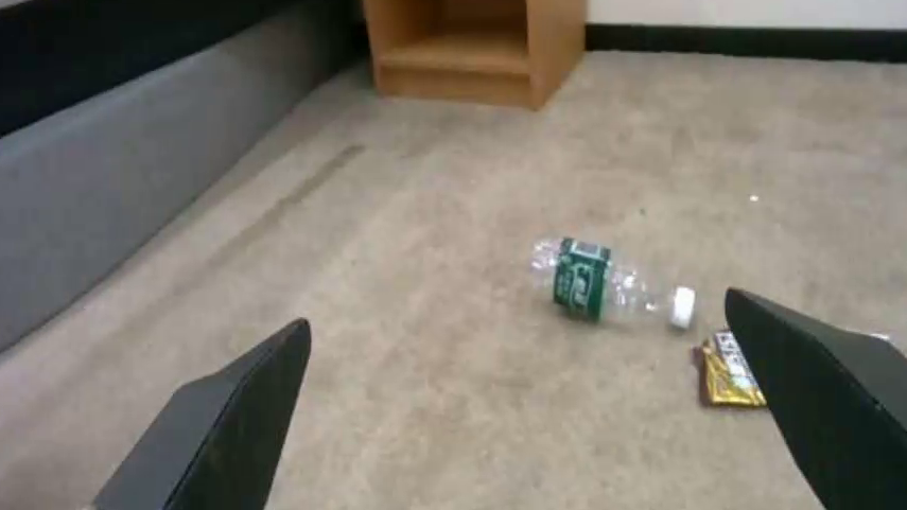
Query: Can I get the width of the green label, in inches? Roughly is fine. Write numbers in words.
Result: two inches
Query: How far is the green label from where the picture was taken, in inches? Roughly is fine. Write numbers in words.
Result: twenty-two inches
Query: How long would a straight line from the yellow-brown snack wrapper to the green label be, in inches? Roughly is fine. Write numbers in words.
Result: six inches
